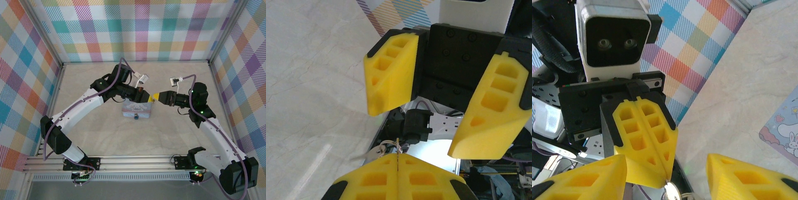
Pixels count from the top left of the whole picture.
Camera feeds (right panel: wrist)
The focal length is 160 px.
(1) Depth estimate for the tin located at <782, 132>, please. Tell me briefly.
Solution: Along the camera's viewing axis, the tin located at <782, 132> is 280 mm out.
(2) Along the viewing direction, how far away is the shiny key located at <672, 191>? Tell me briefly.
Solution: The shiny key located at <672, 191> sits 534 mm from the camera.
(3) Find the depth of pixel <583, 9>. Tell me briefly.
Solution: In this image, the depth of pixel <583, 9> is roughly 97 mm.
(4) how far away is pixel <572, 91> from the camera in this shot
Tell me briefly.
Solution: The range from the camera to pixel <572, 91> is 121 mm.
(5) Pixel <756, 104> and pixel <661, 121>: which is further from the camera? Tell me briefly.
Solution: Of the pair pixel <756, 104> and pixel <661, 121>, the one farther out is pixel <756, 104>.
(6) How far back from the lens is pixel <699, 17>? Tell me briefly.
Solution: The estimated depth of pixel <699, 17> from the camera is 760 mm.
